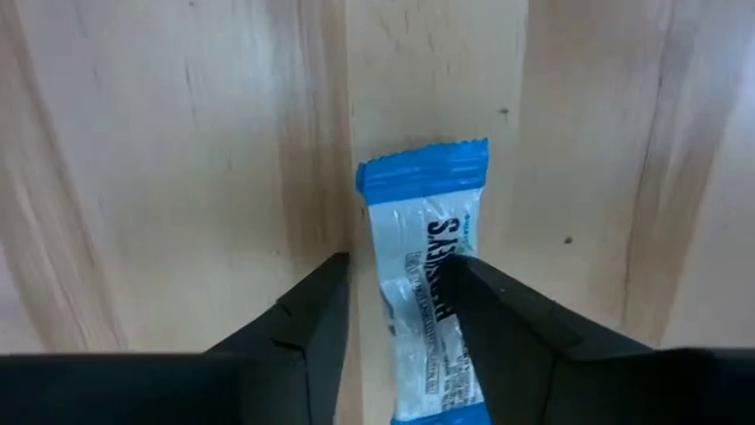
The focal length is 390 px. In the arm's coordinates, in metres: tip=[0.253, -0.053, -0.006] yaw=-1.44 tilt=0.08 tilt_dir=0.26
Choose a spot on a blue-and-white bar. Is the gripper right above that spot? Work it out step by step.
Blue-and-white bar: at (424, 308)
Spot straight below the gripper: (412, 276)
Gap right in the image ≈ 0.001 m
Gap up in the image ≈ -0.004 m
Image right, in the arm's axes = (cos(yaw), sin(yaw)) = (cos(-1.44), sin(-1.44)) = (0.130, -0.991)
Image up, in the arm's axes = (-sin(yaw), cos(yaw)) = (0.991, 0.130)
Move = gap right × image right + gap up × image up = 0.001 × (0.130, -0.991) + (-0.004) × (0.991, 0.130) = (-0.004, -0.002) m
Goal = tip + move = (0.253, -0.053) + (-0.004, -0.002) = (0.249, -0.055) m
Length of the move = √((-0.004)² + (-0.002)²) = 0.004 m
Lined up (within 0.02 m)? 0.004 < 0.02, so yes
